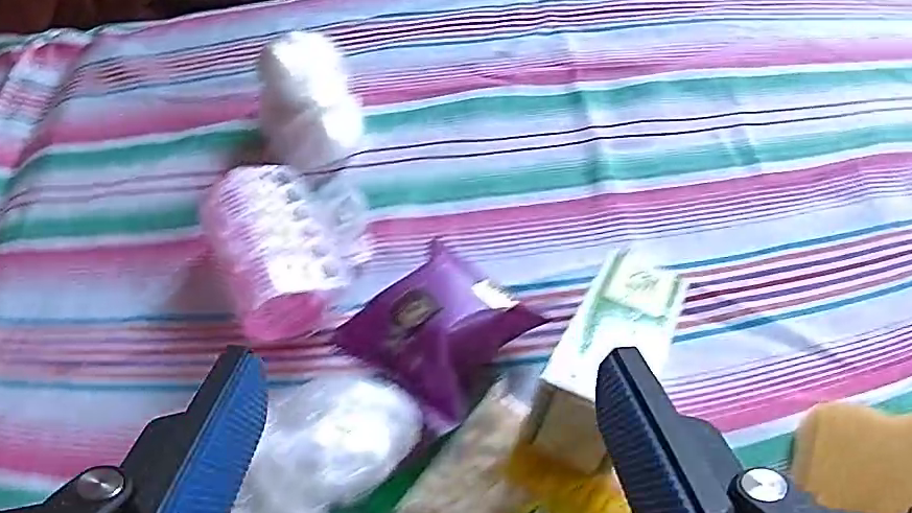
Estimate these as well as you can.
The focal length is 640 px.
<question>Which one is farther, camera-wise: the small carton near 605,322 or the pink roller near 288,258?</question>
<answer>The pink roller</answer>
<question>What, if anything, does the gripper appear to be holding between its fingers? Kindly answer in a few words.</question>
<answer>Nothing appears to be held.</answer>
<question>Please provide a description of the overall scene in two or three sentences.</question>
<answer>Several small items lie on a multicoloured striped cloth, including a pink cylindrical object, a purple packet, a pale box and a bundle of clear or white plastic. A white object rests farther back, and something yellow and a tan item are visible towards the bottom and right. Two dark gripper fingers with blue ridged inner surfaces extend into the view from the bottom.</answer>
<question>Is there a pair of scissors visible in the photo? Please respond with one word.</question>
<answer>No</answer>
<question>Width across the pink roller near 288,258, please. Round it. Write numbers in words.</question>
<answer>Four centimetres</answer>
